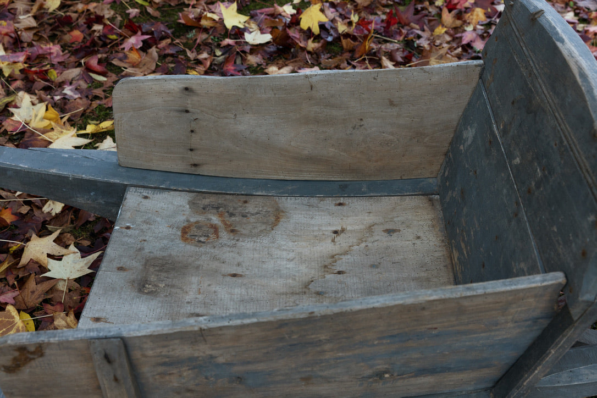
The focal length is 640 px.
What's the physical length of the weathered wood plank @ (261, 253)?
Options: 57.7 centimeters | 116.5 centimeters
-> 57.7 centimeters
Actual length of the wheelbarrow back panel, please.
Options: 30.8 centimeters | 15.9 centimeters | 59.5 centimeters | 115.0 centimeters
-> 59.5 centimeters
